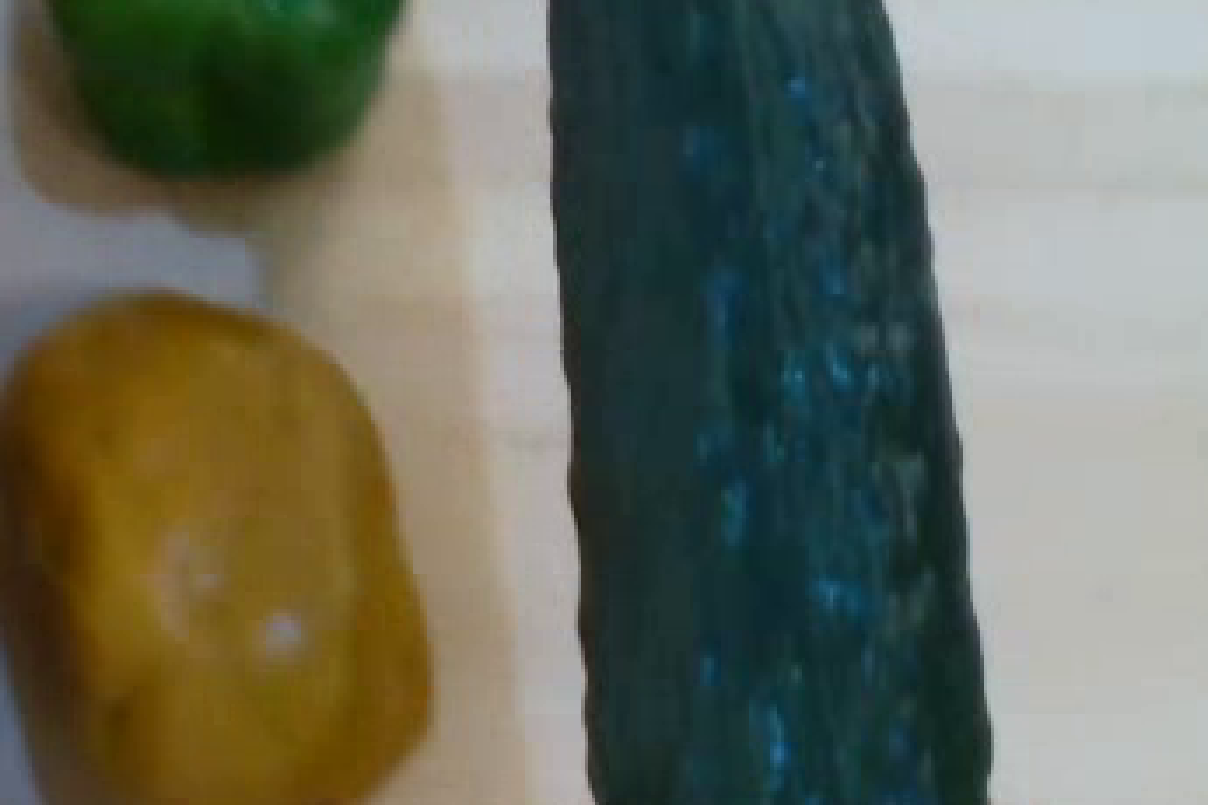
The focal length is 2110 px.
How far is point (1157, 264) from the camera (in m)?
0.394
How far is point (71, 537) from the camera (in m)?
0.302
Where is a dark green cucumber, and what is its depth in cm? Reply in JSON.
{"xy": [782, 645], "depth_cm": 16.0}
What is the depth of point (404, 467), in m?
0.368
